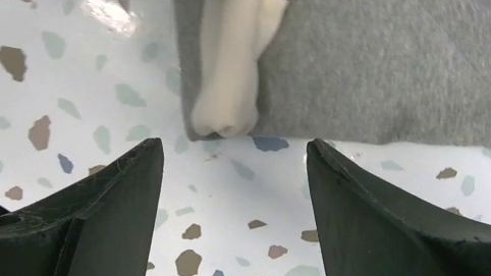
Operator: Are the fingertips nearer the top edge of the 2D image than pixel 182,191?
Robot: Yes
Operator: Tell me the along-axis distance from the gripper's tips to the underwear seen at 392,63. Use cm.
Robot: 5.8 cm
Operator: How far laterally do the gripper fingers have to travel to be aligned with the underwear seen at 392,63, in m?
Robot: Right 0.078 m
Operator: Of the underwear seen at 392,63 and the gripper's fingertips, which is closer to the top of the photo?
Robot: The underwear seen at 392,63
